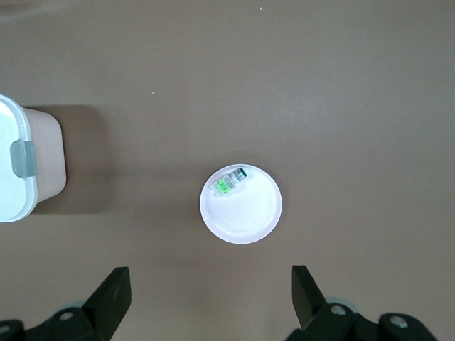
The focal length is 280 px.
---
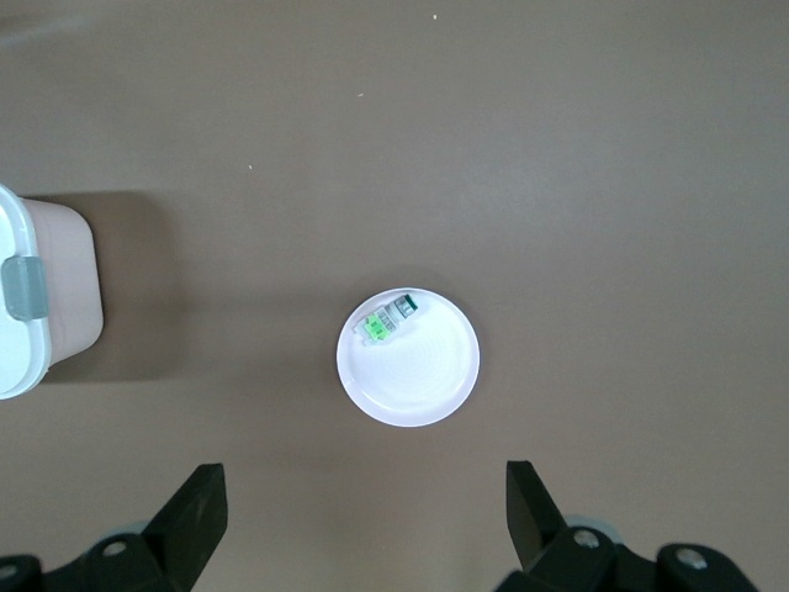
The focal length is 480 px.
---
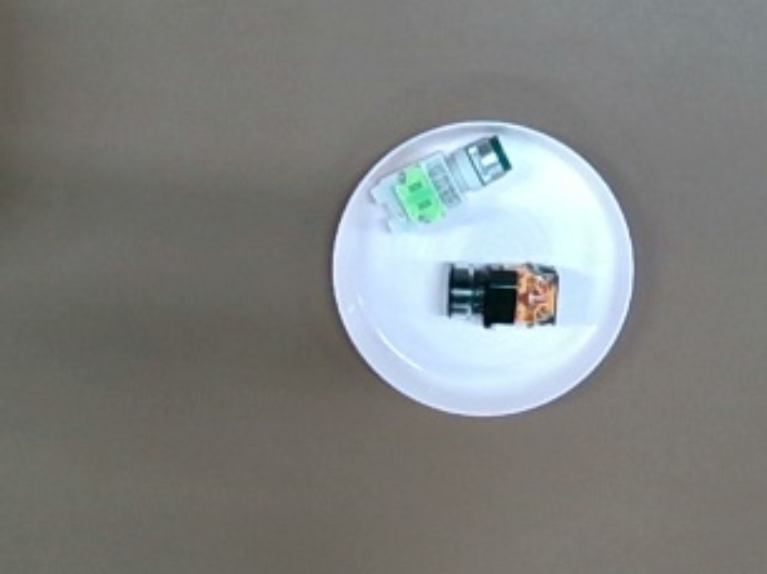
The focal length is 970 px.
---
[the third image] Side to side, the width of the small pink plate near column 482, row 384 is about 18.6cm.
